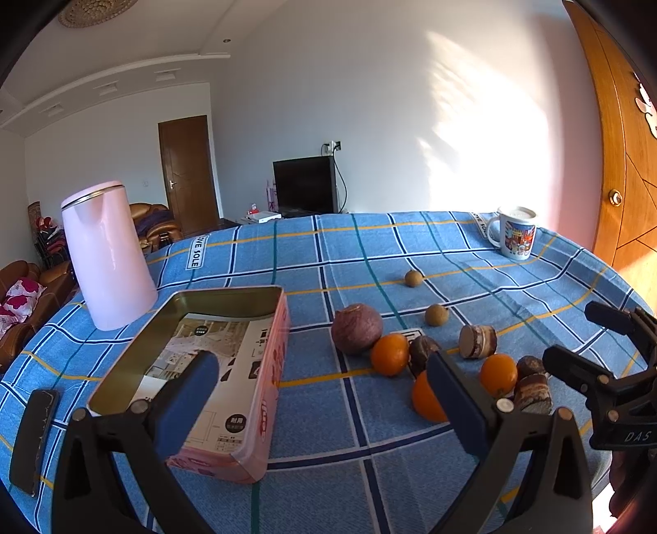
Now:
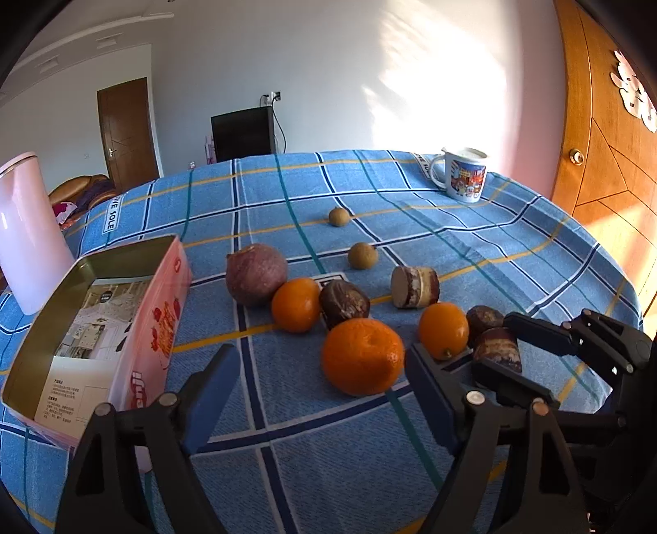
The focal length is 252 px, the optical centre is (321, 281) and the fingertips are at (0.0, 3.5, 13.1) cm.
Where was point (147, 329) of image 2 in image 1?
[269, 366]
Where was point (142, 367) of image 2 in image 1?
[266, 397]
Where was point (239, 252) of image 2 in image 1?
[346, 310]
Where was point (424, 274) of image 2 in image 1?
[486, 331]
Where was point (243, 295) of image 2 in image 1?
[348, 344]
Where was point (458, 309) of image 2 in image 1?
[510, 359]
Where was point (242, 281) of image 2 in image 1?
[349, 334]
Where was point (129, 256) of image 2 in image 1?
[229, 298]
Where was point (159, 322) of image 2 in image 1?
[276, 361]
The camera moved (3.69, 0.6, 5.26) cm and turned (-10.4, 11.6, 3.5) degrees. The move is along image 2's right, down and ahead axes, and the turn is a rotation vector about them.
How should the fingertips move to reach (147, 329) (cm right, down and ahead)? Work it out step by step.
In image 1: (269, 366)
Lens distortion: too large to triangulate
Depth by eye ~ 13.1 cm
Right of the camera ~ -11.2 cm
Down from the camera ~ 3.1 cm
Offset = (right, down, depth) - fingertips = (-11.2, 3.1, 13.1) - (0.0, 3.5, 13.1) = (-11.2, -0.4, 0.0) cm
Would closing now pinch that exact spot? no
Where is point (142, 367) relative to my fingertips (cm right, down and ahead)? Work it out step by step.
In image 1: (266, 397)
Lens distortion: too large to triangulate
Depth by eye ~ 11.6 cm
Right of the camera ~ -10.7 cm
Down from the camera ~ 5.2 cm
Offset = (right, down, depth) - fingertips = (-10.7, 5.2, 11.6) - (0.0, 3.5, 13.1) = (-10.7, 1.7, -1.5) cm
Would closing now pinch that exact spot? no
